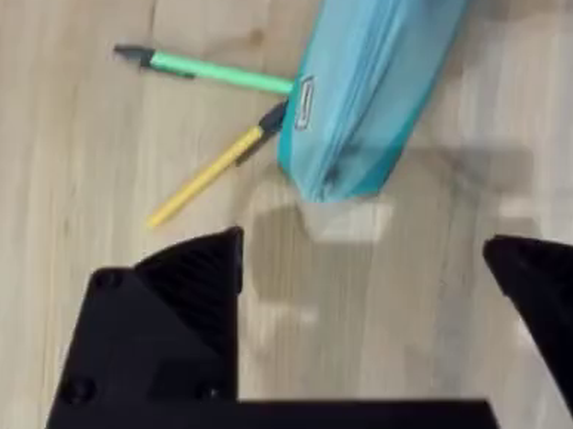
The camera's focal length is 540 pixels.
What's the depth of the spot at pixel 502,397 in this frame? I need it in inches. 14.3
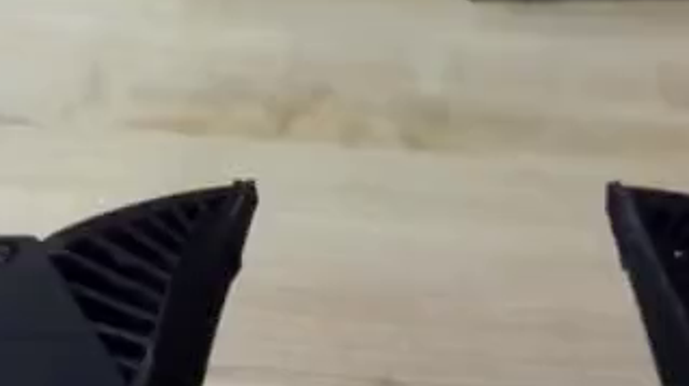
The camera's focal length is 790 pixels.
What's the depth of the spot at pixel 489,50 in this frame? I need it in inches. 18.6
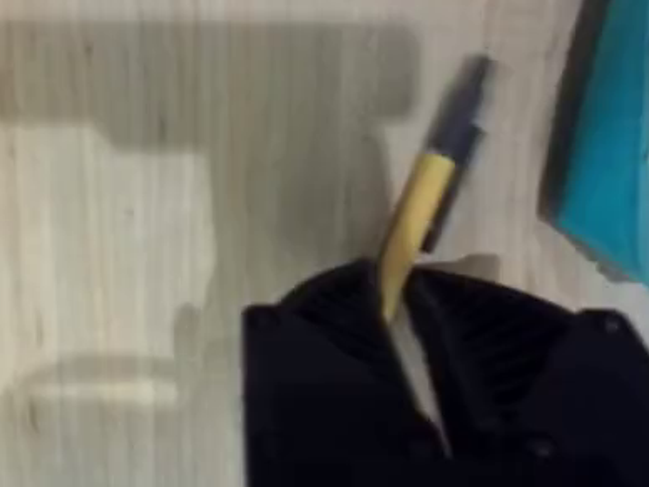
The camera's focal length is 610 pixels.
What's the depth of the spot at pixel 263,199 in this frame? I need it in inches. 7.8
